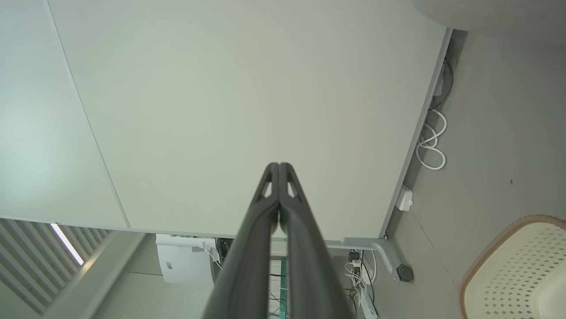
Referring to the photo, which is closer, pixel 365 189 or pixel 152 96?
pixel 152 96

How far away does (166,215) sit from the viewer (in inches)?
37.02

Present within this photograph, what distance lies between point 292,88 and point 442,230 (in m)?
0.661

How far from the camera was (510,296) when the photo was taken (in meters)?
0.390

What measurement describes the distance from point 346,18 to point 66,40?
0.810 meters

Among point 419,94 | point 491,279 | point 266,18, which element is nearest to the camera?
point 491,279

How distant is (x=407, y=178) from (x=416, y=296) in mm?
454

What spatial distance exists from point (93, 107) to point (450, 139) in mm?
1164

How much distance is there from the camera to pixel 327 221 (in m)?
0.938

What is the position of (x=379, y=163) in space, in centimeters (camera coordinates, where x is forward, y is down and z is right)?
(78.6, 1.8, 35.7)

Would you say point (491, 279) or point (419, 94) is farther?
point (419, 94)

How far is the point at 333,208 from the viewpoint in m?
0.898

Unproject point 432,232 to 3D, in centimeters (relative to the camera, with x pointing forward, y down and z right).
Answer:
(72.8, 25.6, 51.9)

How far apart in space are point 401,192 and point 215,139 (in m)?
0.762

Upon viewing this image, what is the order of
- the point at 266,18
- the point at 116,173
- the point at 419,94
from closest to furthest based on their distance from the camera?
the point at 266,18, the point at 419,94, the point at 116,173

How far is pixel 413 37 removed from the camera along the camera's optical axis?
1.924 ft

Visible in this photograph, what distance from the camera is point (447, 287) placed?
64.3 centimetres

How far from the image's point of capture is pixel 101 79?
65.8cm

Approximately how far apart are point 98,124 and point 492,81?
3.899 feet

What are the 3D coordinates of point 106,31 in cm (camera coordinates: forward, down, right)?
(59.0, -36.2, -49.9)

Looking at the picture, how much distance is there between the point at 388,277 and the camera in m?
1.017

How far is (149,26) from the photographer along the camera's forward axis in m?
0.586

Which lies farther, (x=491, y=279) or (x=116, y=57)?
(x=116, y=57)
